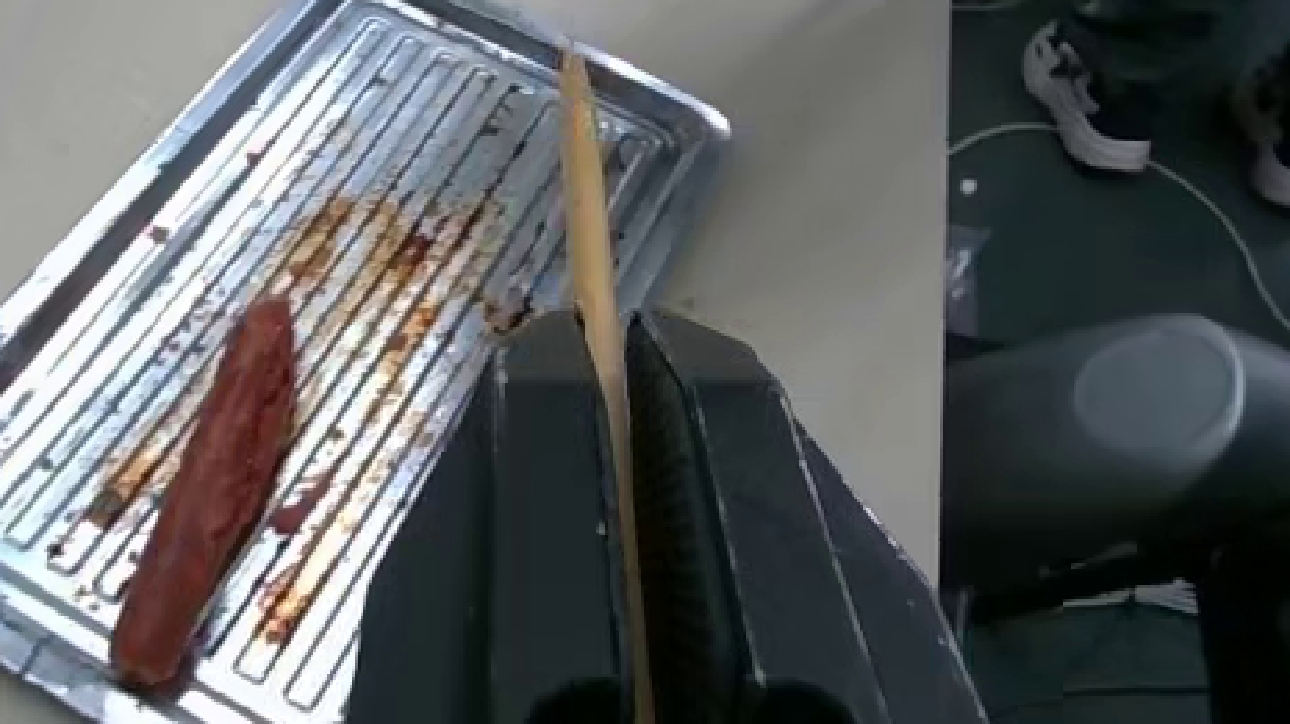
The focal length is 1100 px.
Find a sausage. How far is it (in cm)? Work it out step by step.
Location: (212, 503)
Endpoints: (138, 687), (290, 315)
Span in pixels = √((290 - 138)² + (687 - 315)²) = 402 px
True span ≈ 9.4 cm
Depth = focal length × true span / span in pixels = 1100 × 9.4 / 402 = 25.7 cm
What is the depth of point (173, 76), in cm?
34.7
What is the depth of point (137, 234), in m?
0.308
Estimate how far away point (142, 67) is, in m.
0.348
